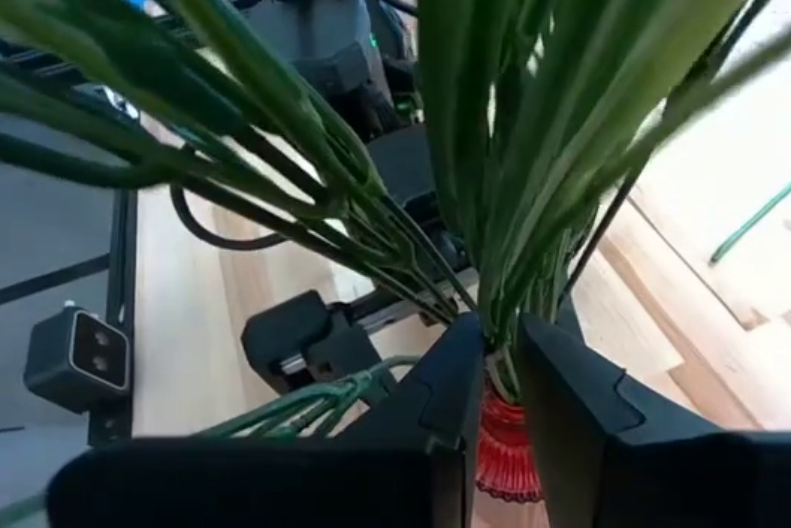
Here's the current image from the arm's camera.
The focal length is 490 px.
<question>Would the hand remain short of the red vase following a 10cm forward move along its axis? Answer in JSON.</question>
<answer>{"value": false}</answer>
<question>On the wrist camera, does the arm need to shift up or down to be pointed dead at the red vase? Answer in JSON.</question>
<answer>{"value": "down"}</answer>
